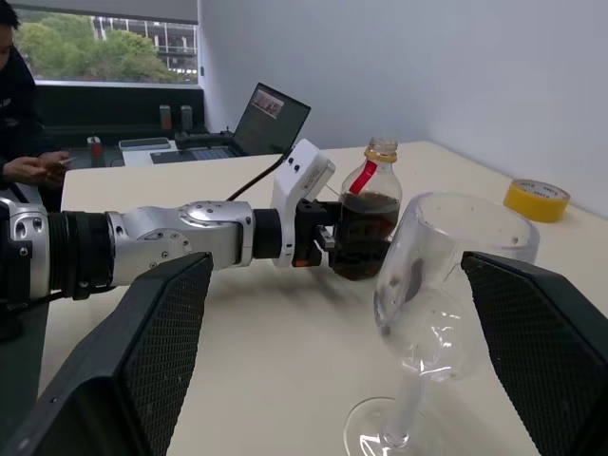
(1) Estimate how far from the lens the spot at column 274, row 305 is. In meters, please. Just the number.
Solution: 0.364
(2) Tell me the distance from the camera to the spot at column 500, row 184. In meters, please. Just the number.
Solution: 0.707
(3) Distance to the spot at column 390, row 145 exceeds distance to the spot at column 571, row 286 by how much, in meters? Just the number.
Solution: 0.291
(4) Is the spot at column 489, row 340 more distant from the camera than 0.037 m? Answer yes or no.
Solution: Yes.
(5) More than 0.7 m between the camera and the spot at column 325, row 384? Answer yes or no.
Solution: No.
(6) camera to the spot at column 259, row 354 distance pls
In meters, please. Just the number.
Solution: 0.311
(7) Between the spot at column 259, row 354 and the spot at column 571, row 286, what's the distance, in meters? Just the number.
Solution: 0.270
